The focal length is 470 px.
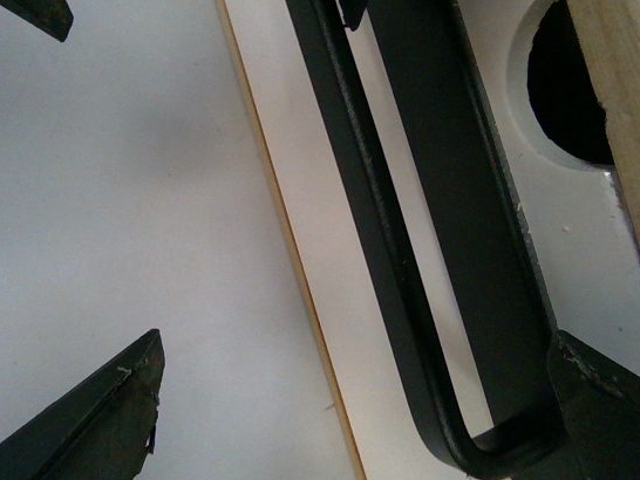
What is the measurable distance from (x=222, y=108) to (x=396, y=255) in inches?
7.86

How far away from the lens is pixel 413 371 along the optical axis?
109 mm

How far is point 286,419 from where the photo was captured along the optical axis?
0.261 m

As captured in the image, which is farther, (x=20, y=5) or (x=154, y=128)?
(x=154, y=128)

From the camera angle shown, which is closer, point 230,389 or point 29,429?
point 29,429

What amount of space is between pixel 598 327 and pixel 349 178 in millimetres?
65

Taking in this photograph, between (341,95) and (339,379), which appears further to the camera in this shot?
(339,379)

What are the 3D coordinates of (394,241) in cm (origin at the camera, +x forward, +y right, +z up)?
(10.5, 1.7, 0.0)

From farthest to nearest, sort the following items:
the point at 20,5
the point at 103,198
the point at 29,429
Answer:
the point at 103,198, the point at 20,5, the point at 29,429

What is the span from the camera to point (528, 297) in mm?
113

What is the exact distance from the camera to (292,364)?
0.876 ft

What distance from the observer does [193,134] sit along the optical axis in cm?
26.3

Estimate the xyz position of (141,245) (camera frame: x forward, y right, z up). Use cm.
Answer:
(24.4, -9.4, -0.3)

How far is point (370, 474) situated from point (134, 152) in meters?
0.216

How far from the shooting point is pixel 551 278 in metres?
0.112

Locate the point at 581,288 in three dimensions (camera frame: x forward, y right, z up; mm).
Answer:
(105, 59, -11)

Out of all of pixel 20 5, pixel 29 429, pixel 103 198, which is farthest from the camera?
pixel 103 198

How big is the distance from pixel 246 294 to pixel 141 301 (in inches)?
2.22

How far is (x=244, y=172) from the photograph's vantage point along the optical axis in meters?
0.272

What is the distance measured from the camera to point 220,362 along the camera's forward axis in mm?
252

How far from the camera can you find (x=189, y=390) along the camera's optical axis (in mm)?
244

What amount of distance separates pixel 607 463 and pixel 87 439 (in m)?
0.089

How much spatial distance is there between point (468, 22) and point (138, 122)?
195 millimetres
